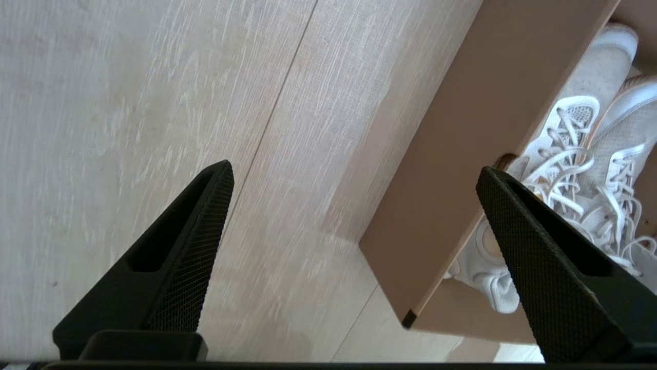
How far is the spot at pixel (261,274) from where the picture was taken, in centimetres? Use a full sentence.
Measured from the camera, the spot at pixel (261,274) is 35.3 centimetres away.
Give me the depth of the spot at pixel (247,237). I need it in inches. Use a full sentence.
The distance from the camera to the spot at pixel (247,237) is 12.8 inches.
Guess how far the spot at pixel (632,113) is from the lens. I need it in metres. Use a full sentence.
The spot at pixel (632,113) has a depth from the camera of 0.305 metres.
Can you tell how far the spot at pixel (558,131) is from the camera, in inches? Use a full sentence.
The spot at pixel (558,131) has a depth from the camera of 11.1 inches.
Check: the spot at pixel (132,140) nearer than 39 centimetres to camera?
Yes.
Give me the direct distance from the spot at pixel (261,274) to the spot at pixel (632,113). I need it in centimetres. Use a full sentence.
A straight line from the spot at pixel (261,274) to the spot at pixel (632,113) would be 38.8 centimetres long.
